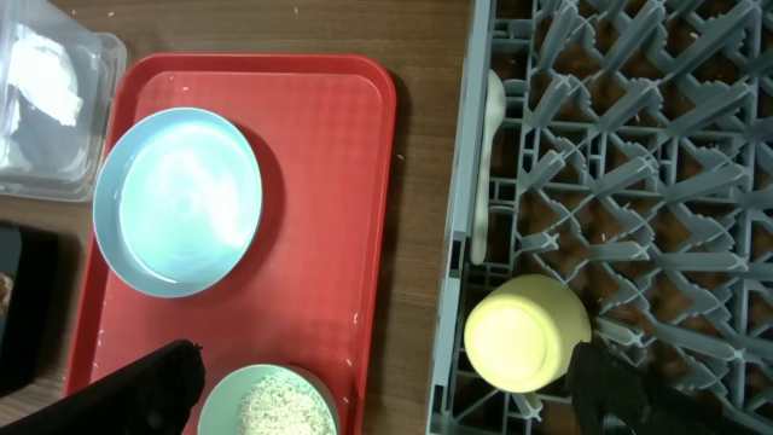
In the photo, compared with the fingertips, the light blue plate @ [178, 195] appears higher.
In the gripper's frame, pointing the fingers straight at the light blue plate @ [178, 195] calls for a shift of 207 mm to the left and 72 mm down.
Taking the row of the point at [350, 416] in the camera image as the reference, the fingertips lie above it.
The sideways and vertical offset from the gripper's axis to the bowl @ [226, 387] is 128 mm to the left and 188 mm down.
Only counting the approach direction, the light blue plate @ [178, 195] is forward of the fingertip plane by 292 mm.
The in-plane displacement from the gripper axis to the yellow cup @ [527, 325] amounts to 83 mm to the right and 81 mm down.
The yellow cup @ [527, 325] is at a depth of 227 mm.
